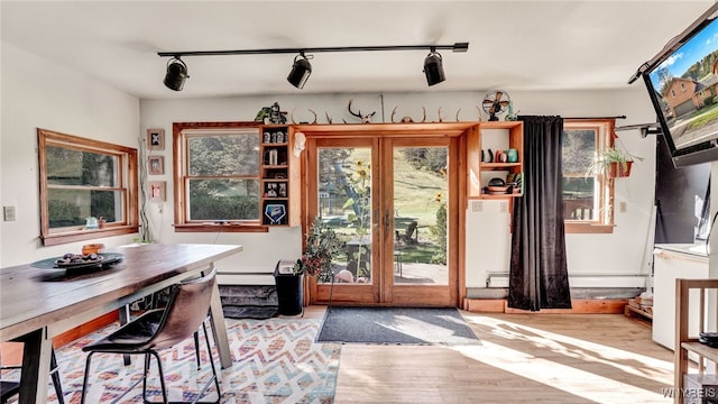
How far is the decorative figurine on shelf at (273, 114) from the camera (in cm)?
335.9
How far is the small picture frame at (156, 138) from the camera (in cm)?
370.9
